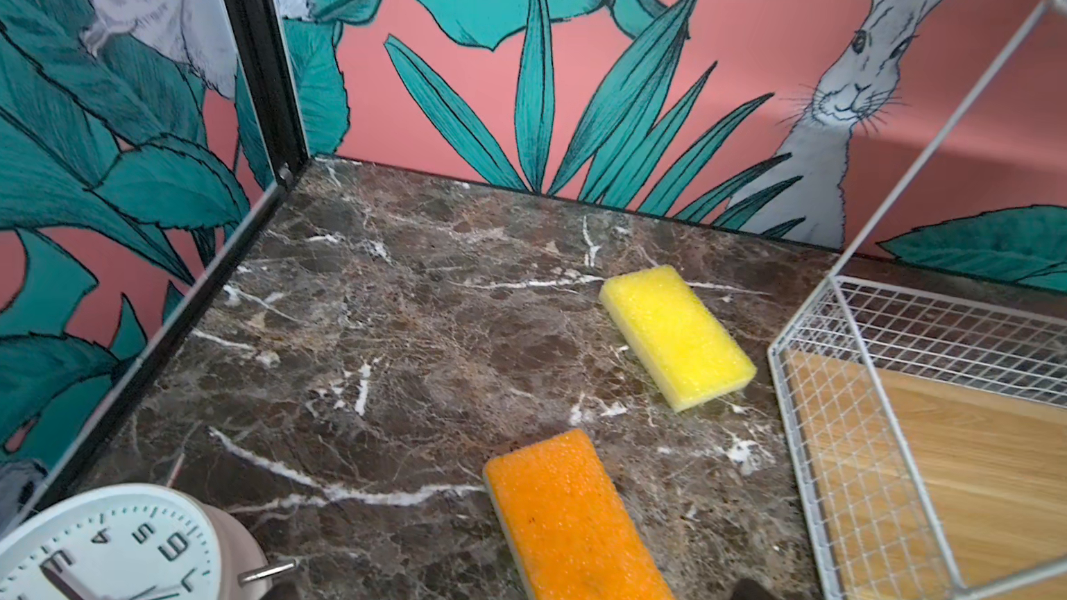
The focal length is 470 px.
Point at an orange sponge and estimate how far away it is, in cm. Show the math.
Position in the image: (600, 596)
Edges: (524, 582), (636, 531)
Span in pixels = √((636 - 524)² + (582 - 531)²) = 123 px
Physical span ≈ 6.8 cm
Depth = focal length × physical span / span in pixels = 470 × 6.8 / 123 = 26.0 cm
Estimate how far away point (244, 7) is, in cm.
40.1
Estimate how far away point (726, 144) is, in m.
0.46
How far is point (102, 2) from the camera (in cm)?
29.0
